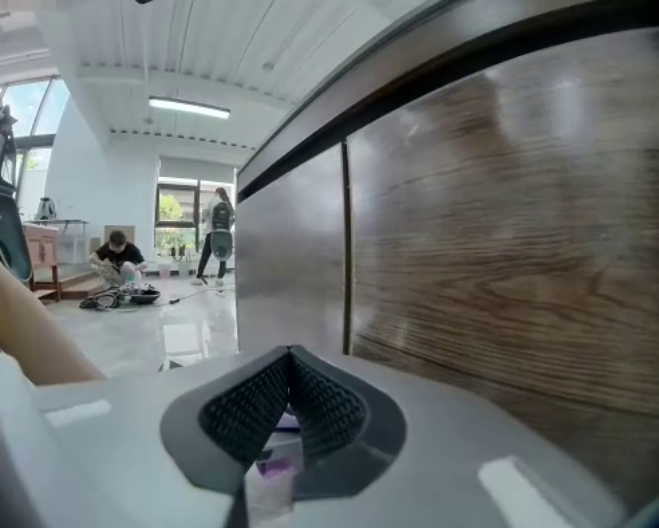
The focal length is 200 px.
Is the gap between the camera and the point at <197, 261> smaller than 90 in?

No

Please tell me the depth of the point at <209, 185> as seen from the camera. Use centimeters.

Roughly 380.7 cm

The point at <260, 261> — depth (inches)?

Roughly 14.2 in

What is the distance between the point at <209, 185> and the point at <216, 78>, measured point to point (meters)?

Roughly 2.451 m

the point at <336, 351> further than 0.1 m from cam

Yes

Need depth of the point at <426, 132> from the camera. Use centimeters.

Roughly 12.8 cm

